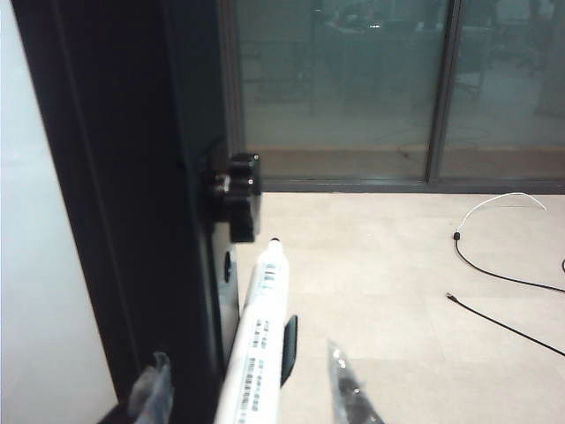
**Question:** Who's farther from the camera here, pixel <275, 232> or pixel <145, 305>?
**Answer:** Pixel <275, 232>.

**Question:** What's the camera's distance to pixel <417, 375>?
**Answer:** 1126mm.

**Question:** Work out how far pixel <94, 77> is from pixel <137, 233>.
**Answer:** 32mm.

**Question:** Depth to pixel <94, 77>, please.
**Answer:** 72mm.

